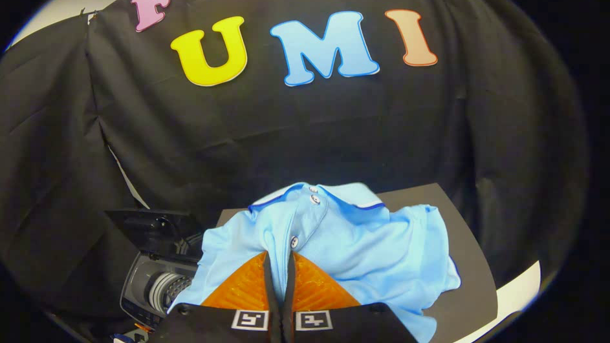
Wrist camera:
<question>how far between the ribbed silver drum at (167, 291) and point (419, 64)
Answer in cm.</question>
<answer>129.5 centimeters or so.</answer>
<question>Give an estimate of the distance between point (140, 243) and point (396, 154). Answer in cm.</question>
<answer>Best guess: 101.7 centimeters.</answer>
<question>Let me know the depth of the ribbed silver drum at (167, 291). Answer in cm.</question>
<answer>It's 47.5 centimeters away.</answer>
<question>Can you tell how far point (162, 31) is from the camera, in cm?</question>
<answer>Looks like 53.5 centimeters.</answer>
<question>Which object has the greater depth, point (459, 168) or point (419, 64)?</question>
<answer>Farther: point (459, 168)</answer>
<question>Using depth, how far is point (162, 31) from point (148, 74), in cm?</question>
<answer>Best guess: 23.7 centimeters.</answer>
